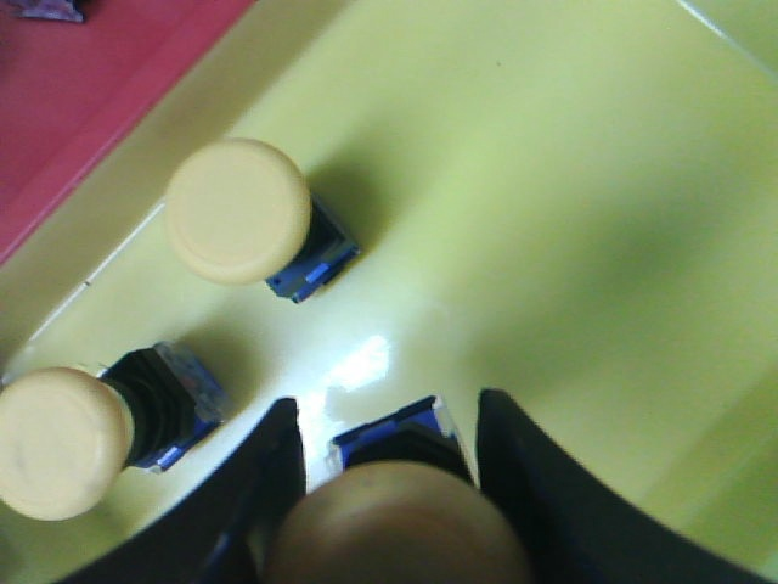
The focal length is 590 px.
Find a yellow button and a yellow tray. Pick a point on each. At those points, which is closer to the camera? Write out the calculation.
Yellow button: pixel (238, 197), depth ≈ 15.5 cm
Yellow tray: pixel (550, 173), depth ≈ 22.4 cm
Compare the depths: 15.5 < 22.4
Answer: yellow button
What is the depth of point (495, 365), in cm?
22.1
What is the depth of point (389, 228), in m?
0.230
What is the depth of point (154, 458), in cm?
19.1
